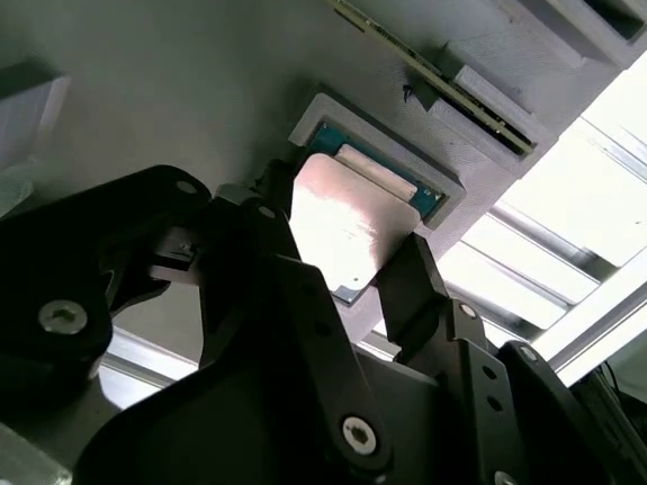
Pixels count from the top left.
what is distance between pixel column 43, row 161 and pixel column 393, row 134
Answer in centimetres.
Estimated: 12.2 cm.
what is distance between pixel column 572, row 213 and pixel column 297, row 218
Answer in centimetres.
Estimated: 10.7 cm.
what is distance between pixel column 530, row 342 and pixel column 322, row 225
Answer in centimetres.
Estimated: 12.6 cm.
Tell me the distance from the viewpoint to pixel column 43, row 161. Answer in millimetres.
155 mm.
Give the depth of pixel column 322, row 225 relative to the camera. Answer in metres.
0.145 m or so.
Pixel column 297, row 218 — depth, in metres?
That's 0.143 m.
